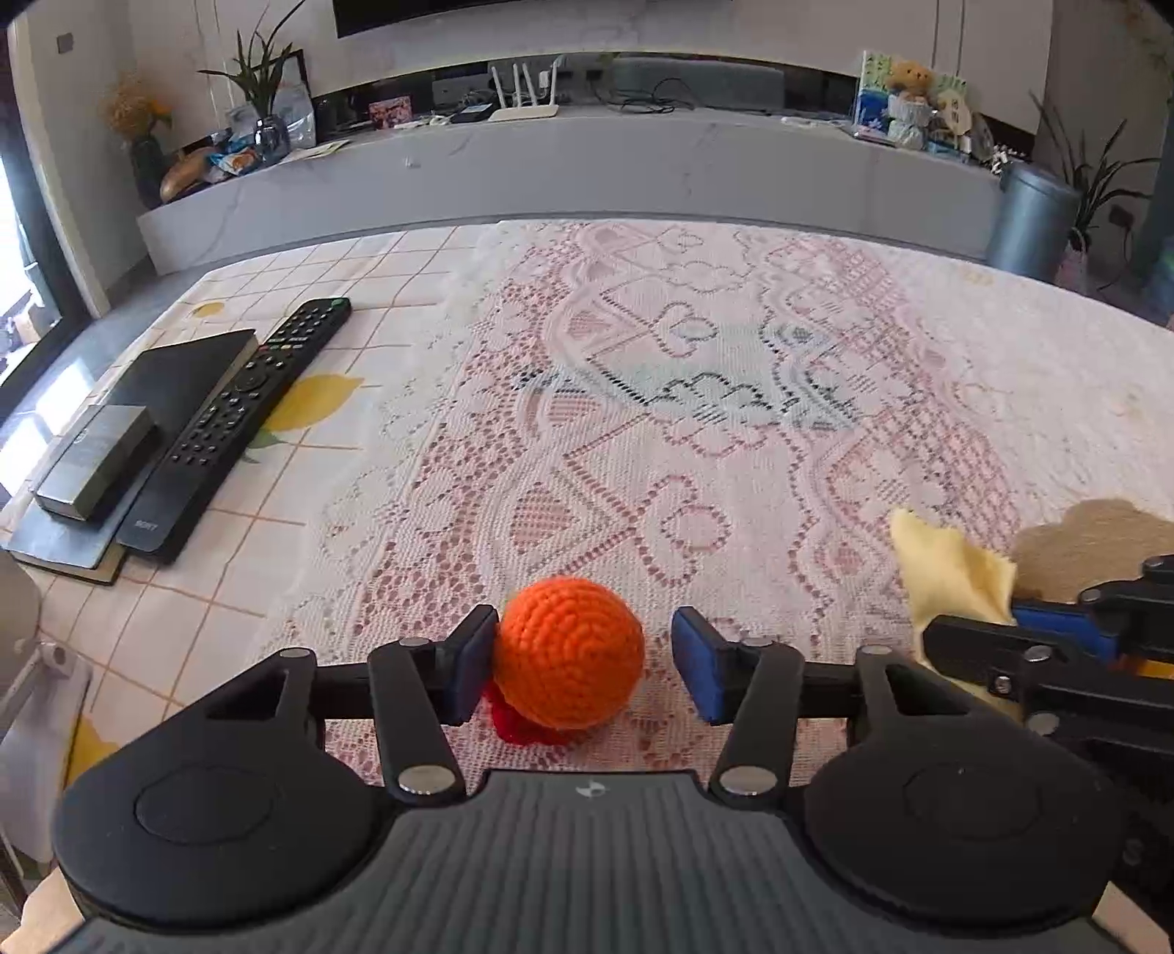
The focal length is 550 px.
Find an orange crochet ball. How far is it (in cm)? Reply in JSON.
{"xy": [569, 650], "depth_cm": 12.5}
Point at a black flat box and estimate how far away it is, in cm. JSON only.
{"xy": [169, 381], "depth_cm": 29.2}
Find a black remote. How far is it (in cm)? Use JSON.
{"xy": [243, 417], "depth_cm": 25.4}
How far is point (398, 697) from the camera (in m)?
0.08
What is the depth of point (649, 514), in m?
0.21
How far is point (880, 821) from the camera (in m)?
0.05
